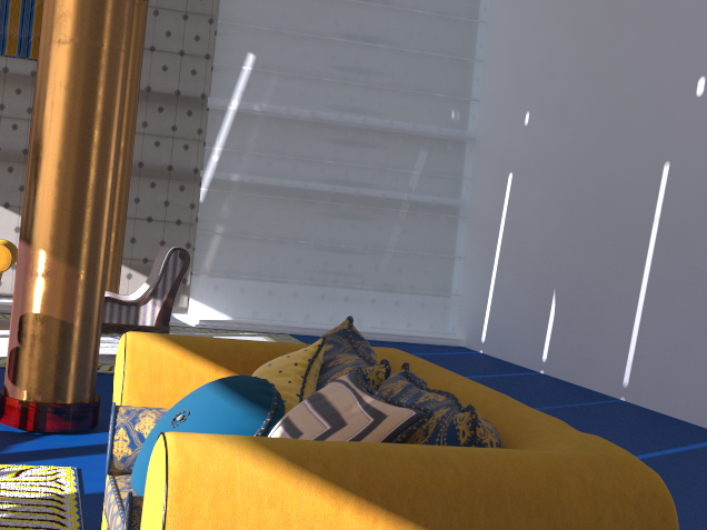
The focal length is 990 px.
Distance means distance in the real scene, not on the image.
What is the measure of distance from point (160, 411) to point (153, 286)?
528 centimetres

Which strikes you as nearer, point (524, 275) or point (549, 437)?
point (549, 437)

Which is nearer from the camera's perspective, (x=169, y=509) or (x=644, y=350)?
(x=169, y=509)

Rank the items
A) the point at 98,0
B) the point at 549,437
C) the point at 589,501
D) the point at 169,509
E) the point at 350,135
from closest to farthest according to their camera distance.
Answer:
the point at 169,509 < the point at 589,501 < the point at 549,437 < the point at 98,0 < the point at 350,135

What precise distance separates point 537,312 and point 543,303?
0.15 metres

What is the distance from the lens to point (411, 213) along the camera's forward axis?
12.4 metres

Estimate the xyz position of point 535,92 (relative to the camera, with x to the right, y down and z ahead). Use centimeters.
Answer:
(204, -195, 1118)

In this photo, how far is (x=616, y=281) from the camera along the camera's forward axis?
9.34m

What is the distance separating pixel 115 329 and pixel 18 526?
441cm

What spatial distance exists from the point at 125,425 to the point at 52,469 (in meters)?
1.83

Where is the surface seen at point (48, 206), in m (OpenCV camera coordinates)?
(-1.64, -0.32, 5.21)

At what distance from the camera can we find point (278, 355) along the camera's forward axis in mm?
3311

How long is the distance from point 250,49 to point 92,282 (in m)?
6.87

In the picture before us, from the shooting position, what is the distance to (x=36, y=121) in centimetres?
526

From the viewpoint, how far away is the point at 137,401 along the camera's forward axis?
10.2ft

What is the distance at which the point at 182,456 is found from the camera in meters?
1.71

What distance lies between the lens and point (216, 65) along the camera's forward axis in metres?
11.6

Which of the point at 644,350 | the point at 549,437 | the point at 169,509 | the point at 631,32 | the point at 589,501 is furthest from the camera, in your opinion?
the point at 631,32

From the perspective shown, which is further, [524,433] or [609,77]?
[609,77]

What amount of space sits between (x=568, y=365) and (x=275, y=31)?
5.19 metres

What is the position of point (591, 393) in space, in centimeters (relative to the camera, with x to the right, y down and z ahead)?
(220, 119, 930)

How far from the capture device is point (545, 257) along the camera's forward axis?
10.7 meters

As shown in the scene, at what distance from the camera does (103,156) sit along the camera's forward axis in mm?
5307
